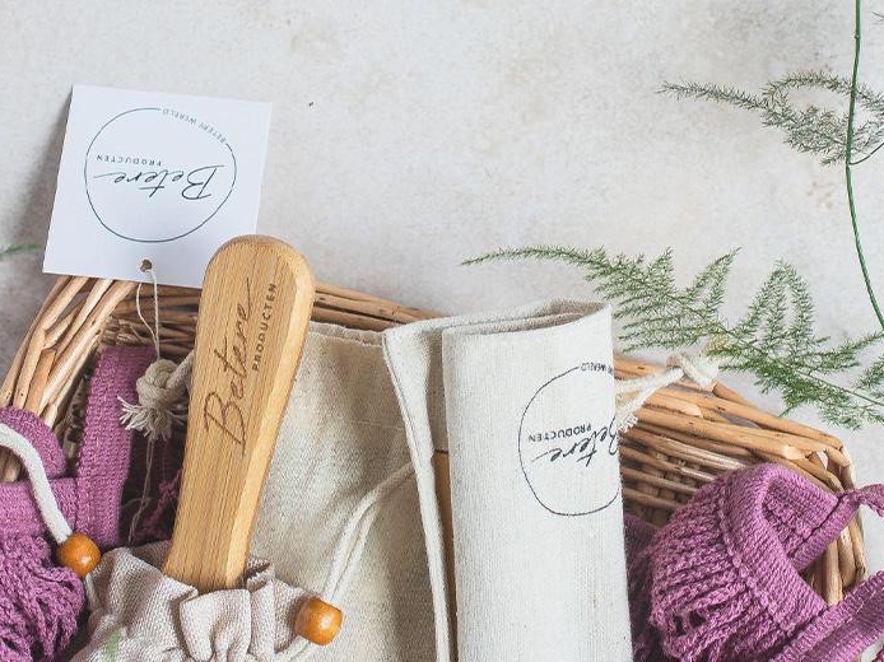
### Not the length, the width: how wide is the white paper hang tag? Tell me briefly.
The width across the white paper hang tag works out to 7.8 cm.

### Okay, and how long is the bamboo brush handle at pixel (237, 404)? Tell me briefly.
At its longest, the bamboo brush handle at pixel (237, 404) measures roughly 11.3 cm.

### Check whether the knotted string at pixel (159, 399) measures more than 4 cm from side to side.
No.

